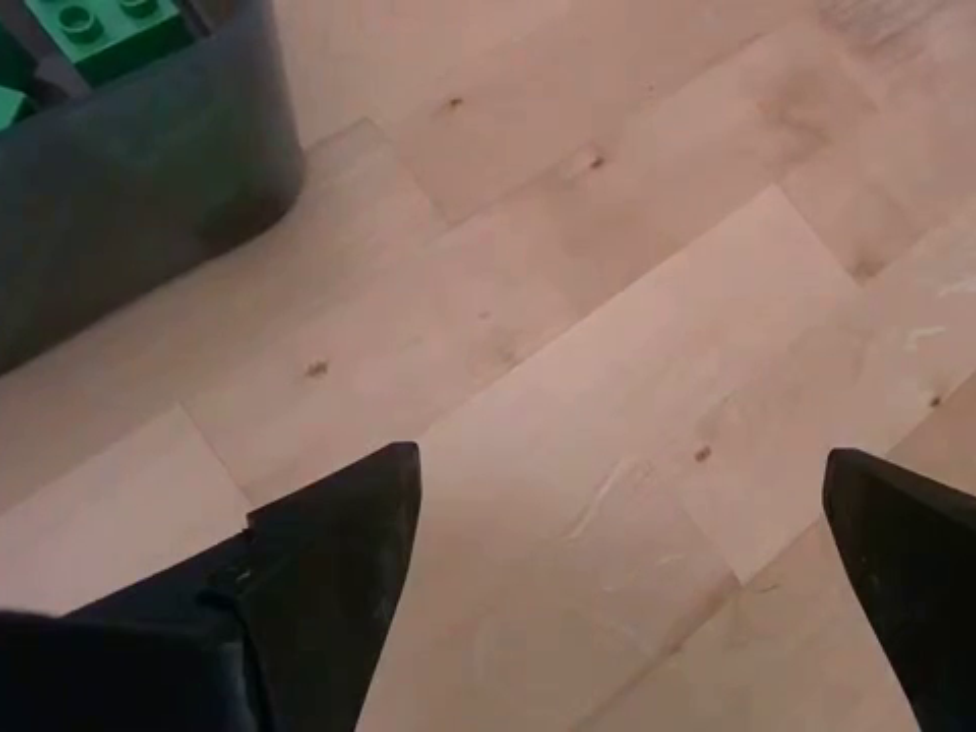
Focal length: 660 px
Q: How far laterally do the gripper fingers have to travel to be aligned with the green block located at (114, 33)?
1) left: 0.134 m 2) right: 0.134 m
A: 1
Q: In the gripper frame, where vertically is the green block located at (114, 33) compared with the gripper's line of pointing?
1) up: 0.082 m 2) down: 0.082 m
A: 1
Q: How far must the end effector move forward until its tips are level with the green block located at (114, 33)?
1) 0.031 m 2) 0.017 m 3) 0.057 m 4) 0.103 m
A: 4
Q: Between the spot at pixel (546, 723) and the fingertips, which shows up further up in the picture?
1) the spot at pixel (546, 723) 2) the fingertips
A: 2
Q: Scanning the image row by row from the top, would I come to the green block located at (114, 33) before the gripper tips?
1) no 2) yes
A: 2
